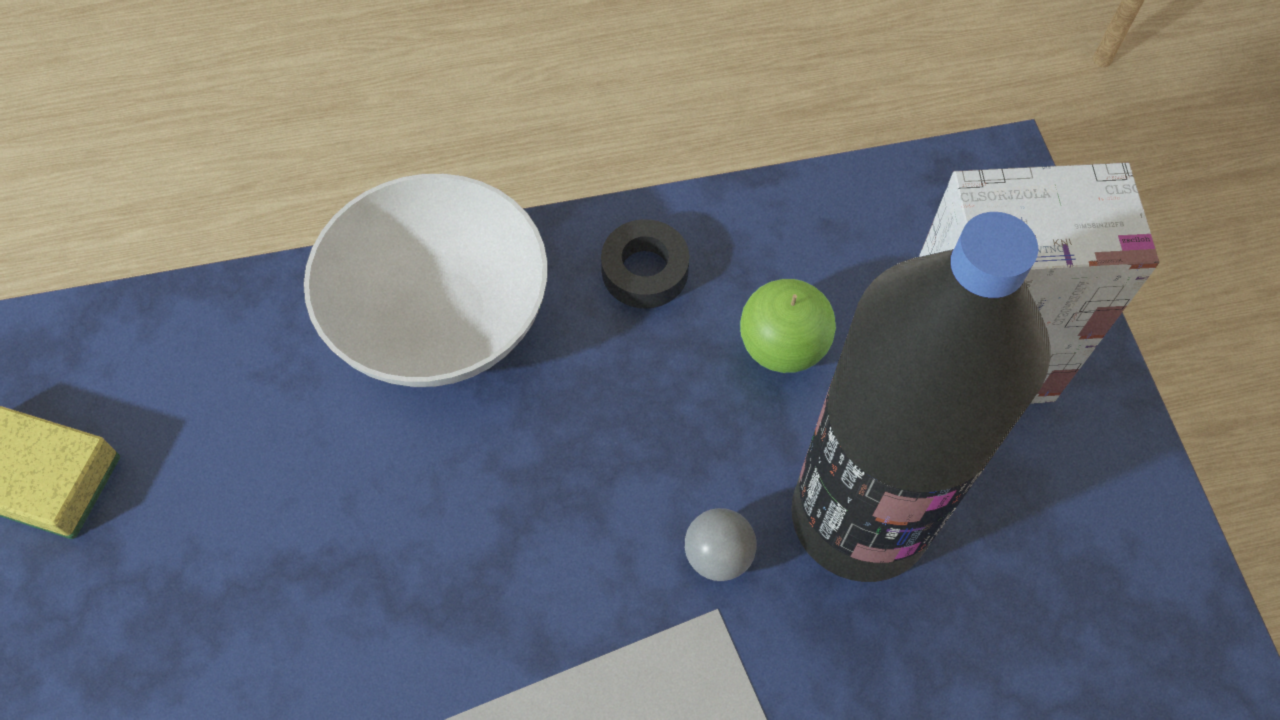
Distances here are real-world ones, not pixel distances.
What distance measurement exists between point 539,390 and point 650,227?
0.14 m

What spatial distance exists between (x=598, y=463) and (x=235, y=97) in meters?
1.22

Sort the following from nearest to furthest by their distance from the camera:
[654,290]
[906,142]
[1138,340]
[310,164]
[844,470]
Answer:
1. [844,470]
2. [654,290]
3. [906,142]
4. [1138,340]
5. [310,164]

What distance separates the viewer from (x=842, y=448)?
586mm

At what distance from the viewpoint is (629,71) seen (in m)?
1.75

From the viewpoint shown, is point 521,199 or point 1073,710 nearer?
point 1073,710

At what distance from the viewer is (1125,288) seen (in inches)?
25.08

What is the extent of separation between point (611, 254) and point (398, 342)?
15.4 cm

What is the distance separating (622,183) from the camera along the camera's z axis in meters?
1.66

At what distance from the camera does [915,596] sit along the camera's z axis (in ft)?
2.33

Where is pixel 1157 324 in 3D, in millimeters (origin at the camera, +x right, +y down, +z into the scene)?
(685, -47, 1560)

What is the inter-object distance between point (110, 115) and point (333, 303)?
3.755ft

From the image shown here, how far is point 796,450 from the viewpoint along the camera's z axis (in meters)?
0.75

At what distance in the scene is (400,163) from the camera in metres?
1.67

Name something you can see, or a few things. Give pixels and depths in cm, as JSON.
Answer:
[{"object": "bowl", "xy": [426, 279], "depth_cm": 80.5}, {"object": "bottle", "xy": [921, 399], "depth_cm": 50.4}]

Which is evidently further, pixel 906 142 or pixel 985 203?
pixel 906 142

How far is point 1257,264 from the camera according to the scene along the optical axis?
63.09 inches

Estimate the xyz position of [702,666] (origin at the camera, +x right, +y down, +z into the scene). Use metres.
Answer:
(0.037, 0.180, 0.691)
